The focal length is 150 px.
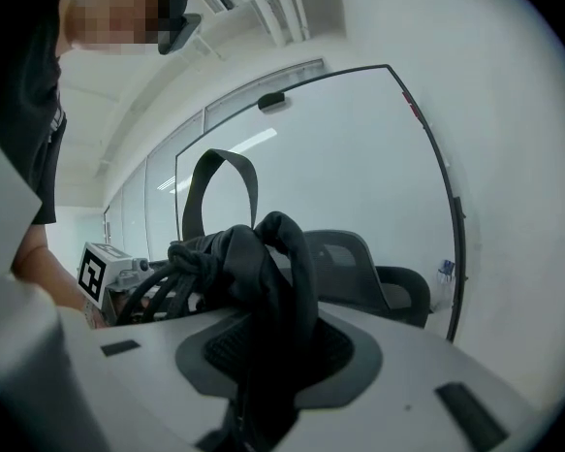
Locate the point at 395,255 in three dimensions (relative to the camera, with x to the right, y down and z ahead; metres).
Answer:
(0.335, 0.085, 0.365)

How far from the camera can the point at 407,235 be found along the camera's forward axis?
0.35 meters

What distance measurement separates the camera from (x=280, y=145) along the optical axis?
50.0cm

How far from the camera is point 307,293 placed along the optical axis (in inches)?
3.02

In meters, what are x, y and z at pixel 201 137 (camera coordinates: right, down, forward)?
(-0.451, -0.500, 0.682)

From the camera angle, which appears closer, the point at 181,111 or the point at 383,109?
the point at 383,109

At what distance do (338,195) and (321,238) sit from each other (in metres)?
0.19

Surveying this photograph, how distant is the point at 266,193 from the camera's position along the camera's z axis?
52.2 centimetres

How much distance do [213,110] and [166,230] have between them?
1233 mm

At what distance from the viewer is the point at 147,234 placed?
1.37 metres

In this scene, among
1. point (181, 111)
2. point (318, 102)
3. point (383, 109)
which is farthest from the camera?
point (181, 111)

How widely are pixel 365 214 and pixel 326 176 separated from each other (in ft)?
0.56

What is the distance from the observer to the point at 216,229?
0.62 meters

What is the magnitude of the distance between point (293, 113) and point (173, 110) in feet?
5.75

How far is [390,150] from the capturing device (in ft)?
1.20

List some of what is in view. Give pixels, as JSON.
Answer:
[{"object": "fabric", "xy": [265, 311]}, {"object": "chair", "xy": [356, 264]}]

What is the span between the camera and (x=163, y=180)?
1242 millimetres

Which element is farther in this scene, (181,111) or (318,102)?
(181,111)
